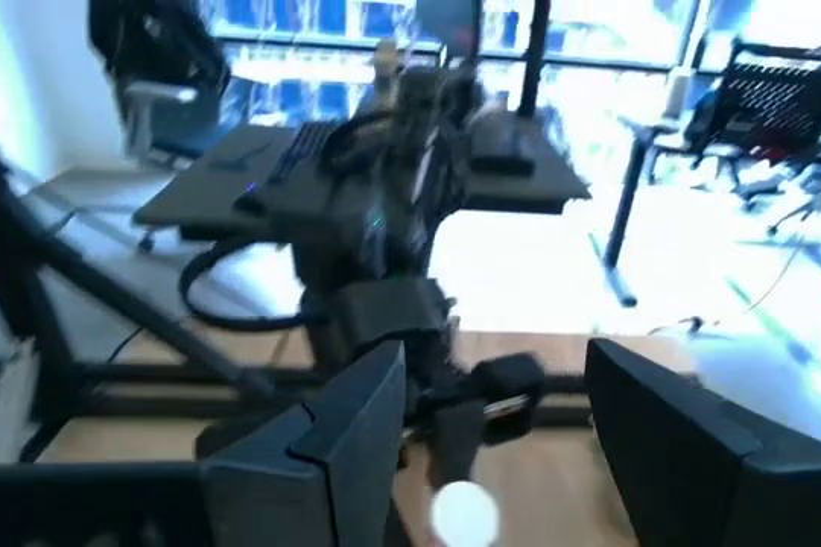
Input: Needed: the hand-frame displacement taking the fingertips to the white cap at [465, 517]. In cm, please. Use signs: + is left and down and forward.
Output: (0.6, 12.9, 7.6)
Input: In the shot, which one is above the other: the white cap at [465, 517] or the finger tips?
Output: the finger tips
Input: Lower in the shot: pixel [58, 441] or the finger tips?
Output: pixel [58, 441]
